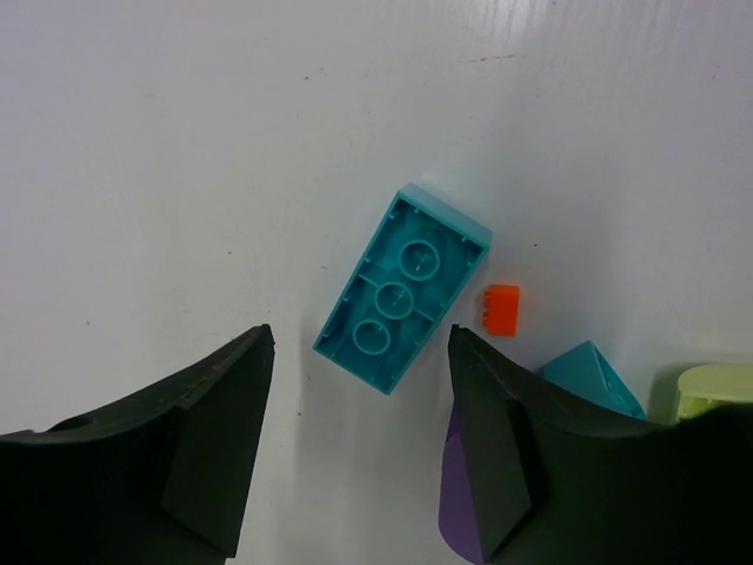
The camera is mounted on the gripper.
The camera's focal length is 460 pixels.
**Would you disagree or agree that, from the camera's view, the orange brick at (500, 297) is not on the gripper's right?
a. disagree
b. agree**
a

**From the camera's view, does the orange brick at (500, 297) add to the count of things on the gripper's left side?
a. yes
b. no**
b

